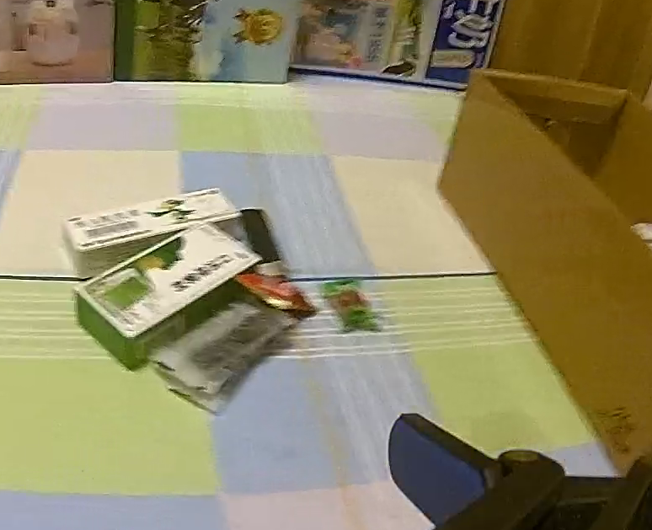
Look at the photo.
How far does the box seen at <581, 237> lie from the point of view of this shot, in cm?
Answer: 41.7 cm
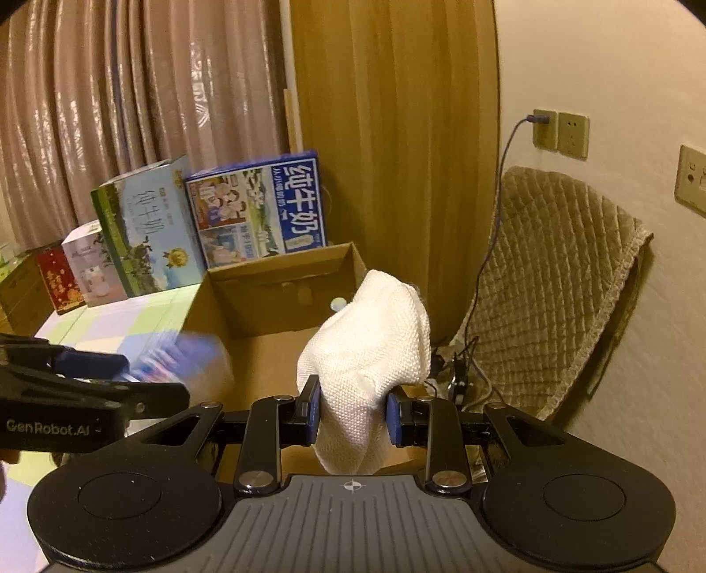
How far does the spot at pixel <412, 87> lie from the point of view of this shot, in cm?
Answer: 63.0 cm
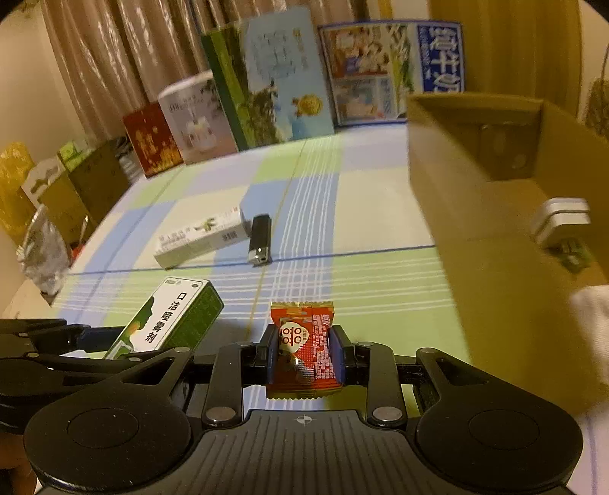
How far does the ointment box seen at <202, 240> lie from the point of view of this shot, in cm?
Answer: 33.7 cm
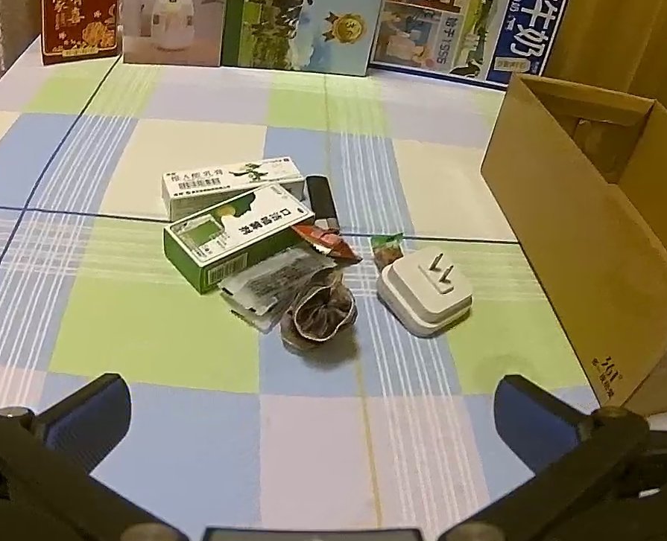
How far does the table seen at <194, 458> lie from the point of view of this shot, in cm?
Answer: 32.4 cm
